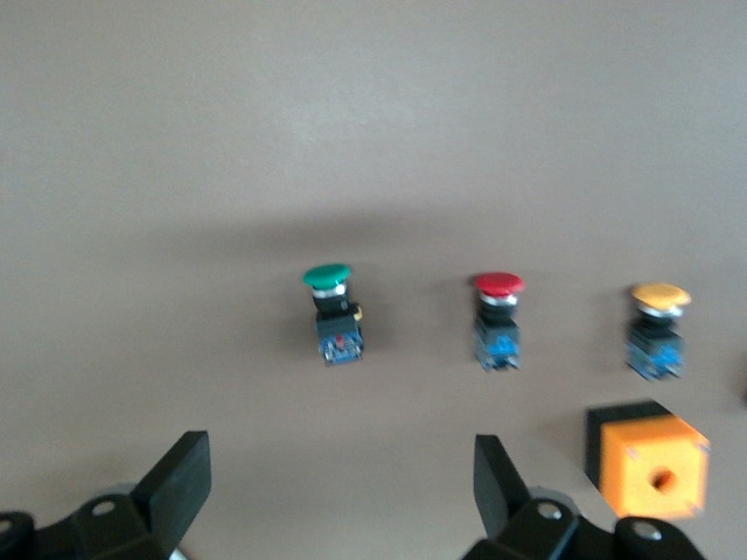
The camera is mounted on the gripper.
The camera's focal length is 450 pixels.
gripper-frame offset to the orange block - right by 24.4 cm, then down by 11.8 cm, then forward by 20.3 cm
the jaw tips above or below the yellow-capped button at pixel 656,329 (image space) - below
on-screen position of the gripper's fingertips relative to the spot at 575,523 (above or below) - above
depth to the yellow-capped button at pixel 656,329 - 38.8 cm
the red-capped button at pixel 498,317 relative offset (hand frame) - right by 11.4 cm, then up by 0.5 cm, then forward by 21.1 cm
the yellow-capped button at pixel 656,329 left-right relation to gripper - right
